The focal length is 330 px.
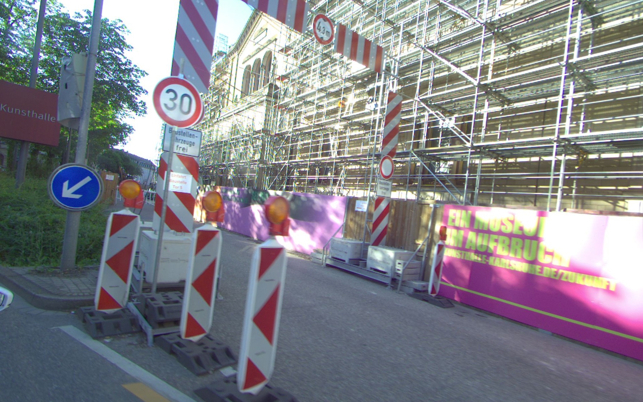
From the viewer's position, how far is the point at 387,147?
8512 mm

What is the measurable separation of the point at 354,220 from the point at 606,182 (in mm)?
7920

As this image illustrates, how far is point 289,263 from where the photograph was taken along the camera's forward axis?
8854 millimetres

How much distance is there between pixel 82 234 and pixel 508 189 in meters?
13.3

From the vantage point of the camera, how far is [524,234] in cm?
609

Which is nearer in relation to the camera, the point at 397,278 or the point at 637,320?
the point at 637,320

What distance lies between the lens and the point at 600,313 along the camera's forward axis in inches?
202

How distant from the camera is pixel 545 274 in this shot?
5744 millimetres

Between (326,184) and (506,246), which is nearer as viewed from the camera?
(506,246)

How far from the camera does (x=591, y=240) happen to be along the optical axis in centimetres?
528

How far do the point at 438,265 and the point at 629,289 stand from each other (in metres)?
2.86

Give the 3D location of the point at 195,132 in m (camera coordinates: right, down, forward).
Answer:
(-1.98, -1.15, 5.10)

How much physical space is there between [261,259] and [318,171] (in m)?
14.8

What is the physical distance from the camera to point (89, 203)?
4.86 m

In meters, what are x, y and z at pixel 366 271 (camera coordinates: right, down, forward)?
(1.06, 1.44, 8.07)

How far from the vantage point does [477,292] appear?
6.66 metres

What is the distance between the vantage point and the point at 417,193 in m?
15.9

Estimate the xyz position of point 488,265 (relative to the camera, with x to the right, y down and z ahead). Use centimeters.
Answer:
(328, 106, 656)

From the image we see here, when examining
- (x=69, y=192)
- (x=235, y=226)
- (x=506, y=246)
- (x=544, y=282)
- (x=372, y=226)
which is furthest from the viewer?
(x=235, y=226)

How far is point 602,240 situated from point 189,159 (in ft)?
21.9

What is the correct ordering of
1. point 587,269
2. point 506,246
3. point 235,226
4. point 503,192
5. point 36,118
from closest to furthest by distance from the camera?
point 587,269 < point 506,246 < point 36,118 < point 503,192 < point 235,226

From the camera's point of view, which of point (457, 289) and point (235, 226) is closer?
point (457, 289)

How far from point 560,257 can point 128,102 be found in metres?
24.5
